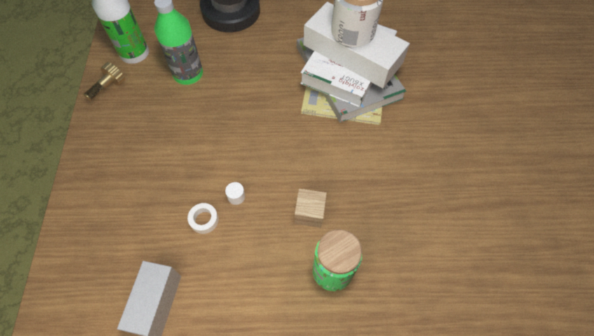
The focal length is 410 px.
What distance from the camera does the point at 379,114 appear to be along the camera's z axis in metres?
0.83

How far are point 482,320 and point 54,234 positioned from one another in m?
0.73

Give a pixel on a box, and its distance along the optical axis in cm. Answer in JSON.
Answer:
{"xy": [359, 59], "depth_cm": 76.6}

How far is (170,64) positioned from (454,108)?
58.4 cm

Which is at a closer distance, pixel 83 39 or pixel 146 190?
pixel 146 190

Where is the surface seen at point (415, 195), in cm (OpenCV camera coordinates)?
(21.9, 5.1, 76.2)

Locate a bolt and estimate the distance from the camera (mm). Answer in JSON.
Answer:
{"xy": [105, 80], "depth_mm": 841}

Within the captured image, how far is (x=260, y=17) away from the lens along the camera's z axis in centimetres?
96.8

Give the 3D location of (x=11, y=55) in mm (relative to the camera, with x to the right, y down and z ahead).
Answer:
(-1292, -509, 1871)

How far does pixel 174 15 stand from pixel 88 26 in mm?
1484

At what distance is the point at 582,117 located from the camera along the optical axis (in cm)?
84.3

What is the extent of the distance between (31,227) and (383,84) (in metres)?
1.39

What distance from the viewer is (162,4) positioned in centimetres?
72.1

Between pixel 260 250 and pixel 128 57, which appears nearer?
pixel 260 250

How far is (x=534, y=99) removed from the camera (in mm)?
864

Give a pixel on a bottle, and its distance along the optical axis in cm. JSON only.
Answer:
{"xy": [177, 43], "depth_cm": 77.3}

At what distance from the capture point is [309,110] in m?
0.84

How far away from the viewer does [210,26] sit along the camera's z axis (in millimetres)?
945

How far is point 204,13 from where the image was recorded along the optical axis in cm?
92.8
